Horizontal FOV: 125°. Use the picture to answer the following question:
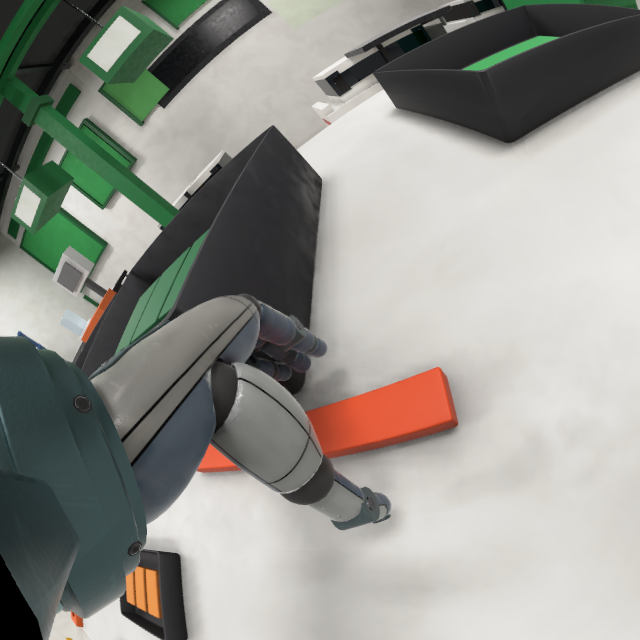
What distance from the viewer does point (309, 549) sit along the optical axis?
16.0 cm

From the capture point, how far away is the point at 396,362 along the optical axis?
0.666 ft

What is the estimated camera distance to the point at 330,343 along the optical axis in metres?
0.255

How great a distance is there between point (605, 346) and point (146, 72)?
5292 mm

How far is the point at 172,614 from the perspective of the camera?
0.161 m

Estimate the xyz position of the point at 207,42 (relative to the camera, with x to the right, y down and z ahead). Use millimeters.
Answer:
(-1619, -3994, 2649)

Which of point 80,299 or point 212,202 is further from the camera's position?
point 80,299

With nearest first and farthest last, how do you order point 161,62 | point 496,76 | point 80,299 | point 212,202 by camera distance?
point 496,76 < point 212,202 < point 161,62 < point 80,299

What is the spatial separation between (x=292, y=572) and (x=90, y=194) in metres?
5.965

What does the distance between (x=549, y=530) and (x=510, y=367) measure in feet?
0.321

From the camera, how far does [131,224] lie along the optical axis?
4.482 metres

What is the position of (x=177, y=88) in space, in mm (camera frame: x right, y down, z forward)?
(-2140, -3477, 3072)

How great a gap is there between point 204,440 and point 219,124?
16.315ft

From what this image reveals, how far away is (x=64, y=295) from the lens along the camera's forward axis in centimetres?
472.8

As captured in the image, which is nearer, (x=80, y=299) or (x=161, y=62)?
(x=161, y=62)

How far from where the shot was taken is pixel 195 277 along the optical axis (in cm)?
18.4

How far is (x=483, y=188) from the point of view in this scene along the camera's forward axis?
22.9 cm

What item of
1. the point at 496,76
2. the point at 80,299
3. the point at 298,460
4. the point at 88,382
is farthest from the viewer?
the point at 80,299

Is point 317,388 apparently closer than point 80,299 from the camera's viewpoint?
Yes

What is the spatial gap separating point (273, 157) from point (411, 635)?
0.475 meters

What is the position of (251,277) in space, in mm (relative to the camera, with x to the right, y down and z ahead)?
(-56, -34, 232)

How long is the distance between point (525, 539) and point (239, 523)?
0.219 m

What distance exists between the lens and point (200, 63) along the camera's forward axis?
2881 millimetres
